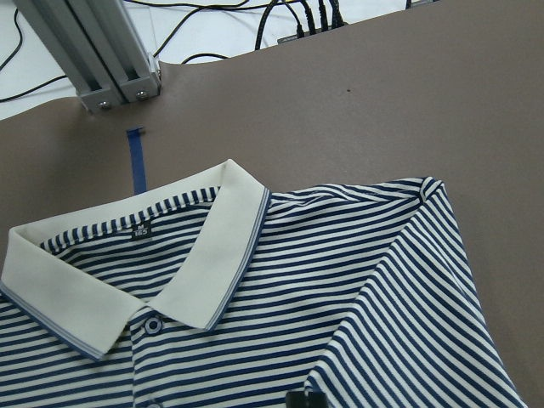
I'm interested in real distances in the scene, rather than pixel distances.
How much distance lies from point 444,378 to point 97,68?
12.73 inches

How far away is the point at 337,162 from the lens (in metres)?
0.30

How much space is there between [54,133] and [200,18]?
1.049ft

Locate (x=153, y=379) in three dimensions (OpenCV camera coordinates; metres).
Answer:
(-0.072, 0.107, 0.237)

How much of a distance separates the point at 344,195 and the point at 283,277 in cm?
7.3

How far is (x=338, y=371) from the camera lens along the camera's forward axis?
21.7 centimetres

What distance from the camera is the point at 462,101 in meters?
0.32

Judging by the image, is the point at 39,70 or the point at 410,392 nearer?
the point at 410,392

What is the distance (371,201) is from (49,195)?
0.25m

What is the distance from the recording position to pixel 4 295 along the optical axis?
0.27 meters

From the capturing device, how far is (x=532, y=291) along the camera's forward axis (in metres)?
0.24

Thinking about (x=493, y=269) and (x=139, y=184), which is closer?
(x=493, y=269)

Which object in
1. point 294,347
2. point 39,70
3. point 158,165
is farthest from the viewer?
point 39,70

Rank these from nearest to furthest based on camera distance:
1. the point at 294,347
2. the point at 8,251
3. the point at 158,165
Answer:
the point at 294,347 < the point at 8,251 < the point at 158,165

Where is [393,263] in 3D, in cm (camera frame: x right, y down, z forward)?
(7.7, 3.9, 25.0)

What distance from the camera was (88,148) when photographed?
334mm

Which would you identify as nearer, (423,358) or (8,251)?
(423,358)

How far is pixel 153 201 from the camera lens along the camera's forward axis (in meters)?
0.29

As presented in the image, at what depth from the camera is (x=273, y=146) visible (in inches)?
12.47

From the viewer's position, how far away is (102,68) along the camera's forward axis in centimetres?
31.1

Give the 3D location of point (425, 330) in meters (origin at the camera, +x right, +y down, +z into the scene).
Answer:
(0.089, 0.075, 0.230)

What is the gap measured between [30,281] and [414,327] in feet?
0.82

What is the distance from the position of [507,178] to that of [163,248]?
25.0 centimetres
